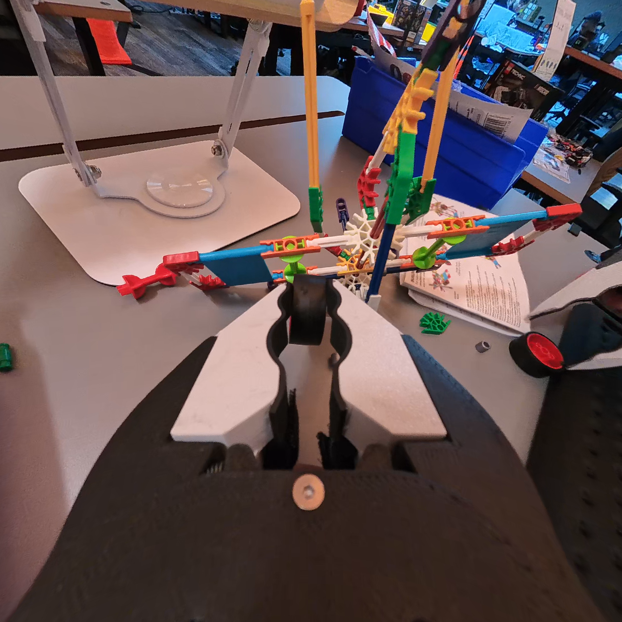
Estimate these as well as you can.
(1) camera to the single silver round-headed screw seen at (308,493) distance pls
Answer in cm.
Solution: 5.2
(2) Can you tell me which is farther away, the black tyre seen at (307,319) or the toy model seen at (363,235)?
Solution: toy model
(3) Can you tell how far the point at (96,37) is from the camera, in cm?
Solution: 207.5
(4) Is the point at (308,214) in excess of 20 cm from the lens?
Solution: yes
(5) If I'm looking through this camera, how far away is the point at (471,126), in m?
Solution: 0.339
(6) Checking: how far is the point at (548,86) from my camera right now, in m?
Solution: 1.167
